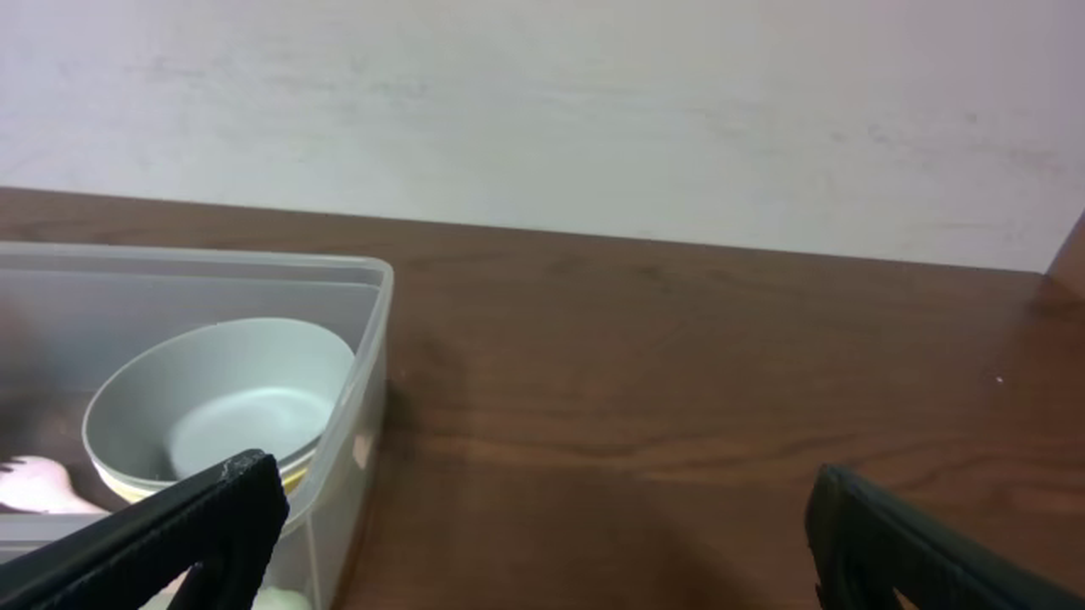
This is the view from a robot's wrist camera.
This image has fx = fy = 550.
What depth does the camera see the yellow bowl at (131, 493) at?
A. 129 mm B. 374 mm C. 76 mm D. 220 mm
D. 220 mm
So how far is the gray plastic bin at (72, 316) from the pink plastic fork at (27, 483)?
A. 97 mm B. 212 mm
A. 97 mm
